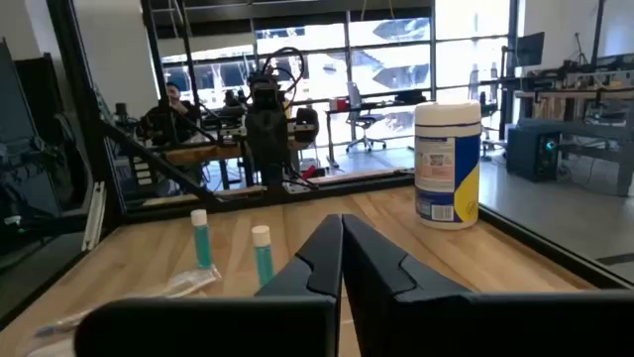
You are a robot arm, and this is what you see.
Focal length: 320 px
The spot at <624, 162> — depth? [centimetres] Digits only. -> 249
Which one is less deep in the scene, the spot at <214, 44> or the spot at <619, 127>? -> spot at <619, 127>
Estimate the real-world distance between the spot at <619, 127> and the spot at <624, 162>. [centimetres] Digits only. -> 27
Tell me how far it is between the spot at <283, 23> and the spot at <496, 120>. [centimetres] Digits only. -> 305
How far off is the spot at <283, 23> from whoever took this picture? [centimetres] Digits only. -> 429
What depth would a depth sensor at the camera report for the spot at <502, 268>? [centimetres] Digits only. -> 42
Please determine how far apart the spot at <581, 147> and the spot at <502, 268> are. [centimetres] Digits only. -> 310
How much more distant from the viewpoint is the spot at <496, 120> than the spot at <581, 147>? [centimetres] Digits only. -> 135
